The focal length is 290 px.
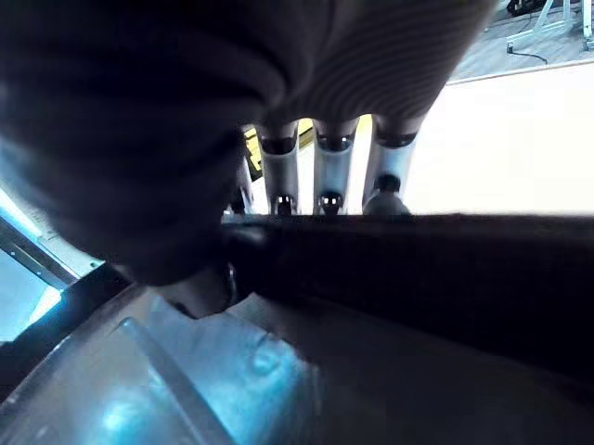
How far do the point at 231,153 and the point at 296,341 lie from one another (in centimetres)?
5.9

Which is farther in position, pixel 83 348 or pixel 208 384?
pixel 83 348

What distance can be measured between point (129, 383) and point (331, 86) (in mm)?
122

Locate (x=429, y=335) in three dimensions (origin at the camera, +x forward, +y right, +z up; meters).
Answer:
(0.074, 0.037, -0.025)

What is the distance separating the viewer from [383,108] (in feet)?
0.28

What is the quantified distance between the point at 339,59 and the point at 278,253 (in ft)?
0.18

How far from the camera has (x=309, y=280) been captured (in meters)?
0.09

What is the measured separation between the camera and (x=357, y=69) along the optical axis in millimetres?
69

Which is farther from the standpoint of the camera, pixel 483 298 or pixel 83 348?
pixel 83 348

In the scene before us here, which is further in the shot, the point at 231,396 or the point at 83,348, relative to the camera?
the point at 83,348

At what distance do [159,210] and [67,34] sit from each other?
3.2 centimetres

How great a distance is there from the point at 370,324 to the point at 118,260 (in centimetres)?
6.8

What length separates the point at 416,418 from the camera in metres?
0.06

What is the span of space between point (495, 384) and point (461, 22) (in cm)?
7.6

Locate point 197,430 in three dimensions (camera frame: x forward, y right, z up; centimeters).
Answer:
(8.5, -2.5, -5.6)

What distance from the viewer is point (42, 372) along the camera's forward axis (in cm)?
14.6

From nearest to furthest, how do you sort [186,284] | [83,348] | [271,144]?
1. [186,284]
2. [271,144]
3. [83,348]

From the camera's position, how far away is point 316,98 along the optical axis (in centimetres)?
7.9

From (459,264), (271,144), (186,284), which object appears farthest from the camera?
(271,144)

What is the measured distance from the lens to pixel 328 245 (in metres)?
0.08

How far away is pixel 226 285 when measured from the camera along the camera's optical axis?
9.5cm

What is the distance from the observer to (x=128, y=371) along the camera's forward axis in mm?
117

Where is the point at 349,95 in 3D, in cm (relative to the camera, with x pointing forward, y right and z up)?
(7.8, 1.8, 3.8)
